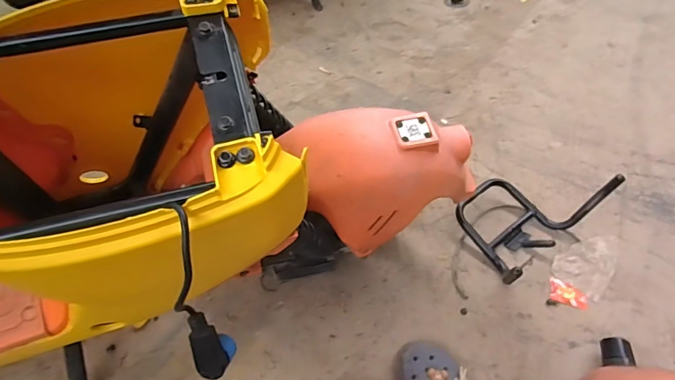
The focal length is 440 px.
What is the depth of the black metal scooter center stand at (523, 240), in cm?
93.5
